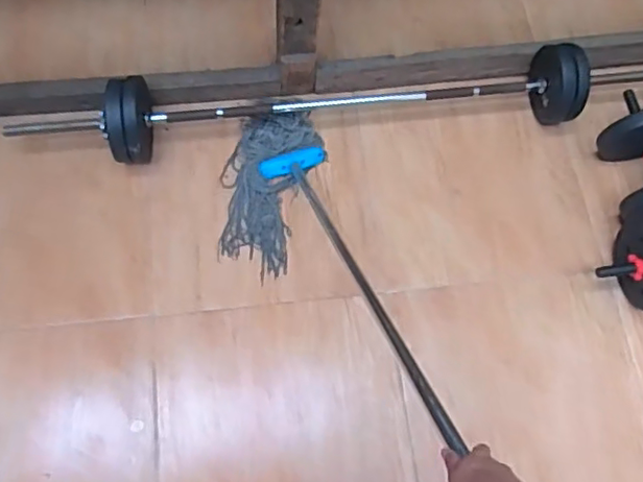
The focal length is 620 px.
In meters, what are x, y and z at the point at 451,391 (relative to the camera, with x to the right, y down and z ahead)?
(0.254, 0.295, 1.217)

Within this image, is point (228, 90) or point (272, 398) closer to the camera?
point (272, 398)

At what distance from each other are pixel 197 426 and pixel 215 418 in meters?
0.04

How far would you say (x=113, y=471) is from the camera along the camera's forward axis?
1178mm

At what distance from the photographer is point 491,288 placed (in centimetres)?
131.1

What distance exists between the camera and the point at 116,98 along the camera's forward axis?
1.24m

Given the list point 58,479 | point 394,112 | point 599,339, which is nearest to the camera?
point 58,479

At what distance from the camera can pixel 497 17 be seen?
154.9 cm

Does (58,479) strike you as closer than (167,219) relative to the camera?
Yes

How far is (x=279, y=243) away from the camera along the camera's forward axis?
133.8cm

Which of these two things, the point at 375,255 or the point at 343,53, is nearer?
the point at 375,255

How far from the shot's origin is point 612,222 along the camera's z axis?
137.5 cm

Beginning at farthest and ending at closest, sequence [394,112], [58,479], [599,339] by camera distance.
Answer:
[394,112], [599,339], [58,479]

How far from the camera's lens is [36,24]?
1455 mm

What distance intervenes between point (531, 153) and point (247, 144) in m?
0.66

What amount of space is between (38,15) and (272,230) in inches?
30.85

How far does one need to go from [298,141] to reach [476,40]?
55.3 cm

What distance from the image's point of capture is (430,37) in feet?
5.10

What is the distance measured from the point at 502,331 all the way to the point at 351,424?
1.174 feet

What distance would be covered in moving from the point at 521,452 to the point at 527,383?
132 millimetres

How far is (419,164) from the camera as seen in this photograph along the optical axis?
1.41 metres

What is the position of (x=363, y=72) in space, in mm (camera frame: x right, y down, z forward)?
(96, -387, 1409)

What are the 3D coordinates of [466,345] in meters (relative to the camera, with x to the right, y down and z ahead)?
(0.285, 0.207, 1.228)
